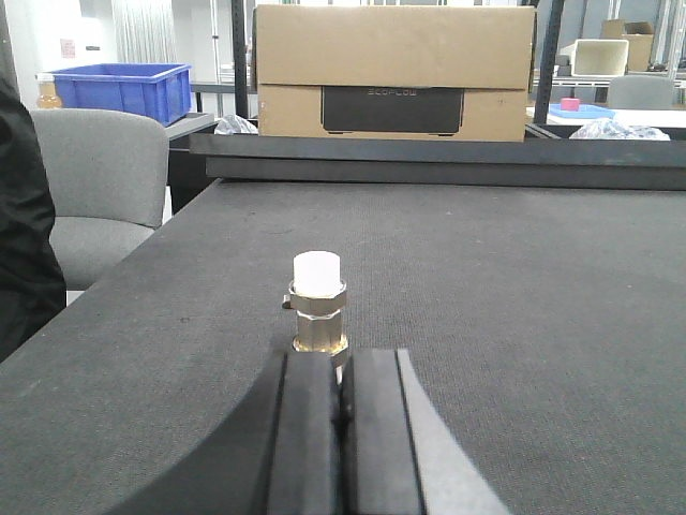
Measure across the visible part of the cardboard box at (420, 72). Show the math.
Real size ≈ 44.9 cm
Endpoints: (258, 70), (529, 74)
Apparent size = √((529 - 258)² + (74 - 70)²) = 271 px
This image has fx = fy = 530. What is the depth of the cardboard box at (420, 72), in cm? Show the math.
Depth = focal length · real size / apparent size = 530 · 44.9 / 271 = 87.8 cm
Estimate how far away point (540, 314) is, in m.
0.477
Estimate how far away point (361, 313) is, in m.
0.476
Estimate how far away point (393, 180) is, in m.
0.911
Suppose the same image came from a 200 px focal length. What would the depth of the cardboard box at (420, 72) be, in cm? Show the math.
Depth = focal length · real size / apparent size = 200 · 44.9 / 271 = 33.1 cm
